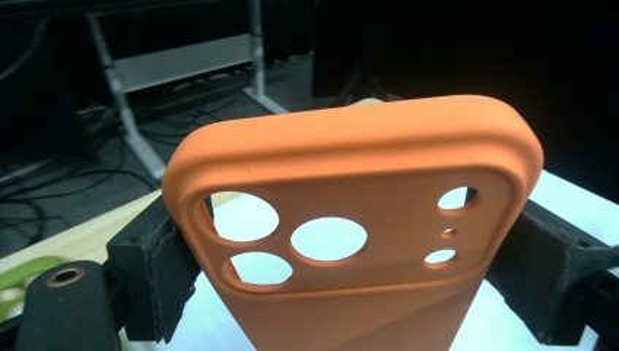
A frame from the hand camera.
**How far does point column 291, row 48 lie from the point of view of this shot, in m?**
2.518

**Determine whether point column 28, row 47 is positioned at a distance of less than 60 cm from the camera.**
No.

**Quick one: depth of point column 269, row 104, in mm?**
1909

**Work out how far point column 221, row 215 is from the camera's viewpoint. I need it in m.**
0.388

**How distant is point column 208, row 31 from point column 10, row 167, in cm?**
115.2

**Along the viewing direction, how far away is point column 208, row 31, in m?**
1.821

